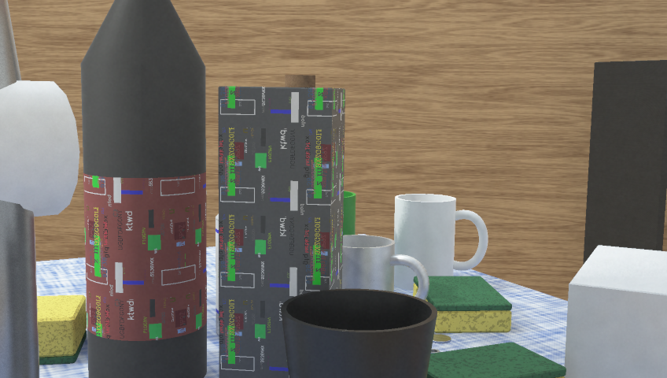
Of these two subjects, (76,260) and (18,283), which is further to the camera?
(76,260)

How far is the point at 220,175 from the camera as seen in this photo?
1.523 feet

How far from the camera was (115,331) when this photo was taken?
55.0 centimetres

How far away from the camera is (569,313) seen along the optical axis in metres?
0.535

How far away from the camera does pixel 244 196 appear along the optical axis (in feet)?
1.522

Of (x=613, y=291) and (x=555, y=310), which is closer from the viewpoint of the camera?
(x=613, y=291)

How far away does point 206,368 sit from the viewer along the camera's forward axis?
0.599 meters

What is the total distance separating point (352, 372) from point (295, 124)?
5.85 inches

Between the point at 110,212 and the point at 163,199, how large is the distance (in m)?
0.038

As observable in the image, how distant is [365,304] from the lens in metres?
0.462

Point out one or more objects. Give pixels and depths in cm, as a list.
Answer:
- mug [431, 235]: 84.7 cm
- sponge [467, 305]: 70.5 cm

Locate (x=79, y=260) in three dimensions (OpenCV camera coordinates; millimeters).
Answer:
(-320, 90, 983)

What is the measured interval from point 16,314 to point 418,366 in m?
0.216

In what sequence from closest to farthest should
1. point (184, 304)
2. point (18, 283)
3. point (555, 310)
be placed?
1. point (18, 283)
2. point (184, 304)
3. point (555, 310)

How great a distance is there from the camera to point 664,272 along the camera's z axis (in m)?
0.568

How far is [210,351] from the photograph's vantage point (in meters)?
0.649

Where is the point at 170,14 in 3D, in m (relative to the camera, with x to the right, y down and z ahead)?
(-0.115, -0.123, 0.551)

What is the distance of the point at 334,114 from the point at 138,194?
0.160 meters
